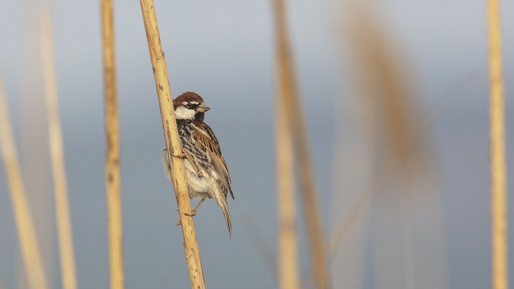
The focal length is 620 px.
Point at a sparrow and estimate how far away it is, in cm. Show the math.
Pixel: (200, 155)
Edge pixels: (182, 93), (229, 237)
Apparent size = √((229 − 182)² + (237 − 93)²) = 151 px
Real size ≈ 13.5 cm
Depth = focal length × real size ÷ apparent size = 620 × 13.5 ÷ 151 = 55.4 cm
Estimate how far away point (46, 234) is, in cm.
33.2
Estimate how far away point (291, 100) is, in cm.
26.1
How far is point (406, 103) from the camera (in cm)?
34.7
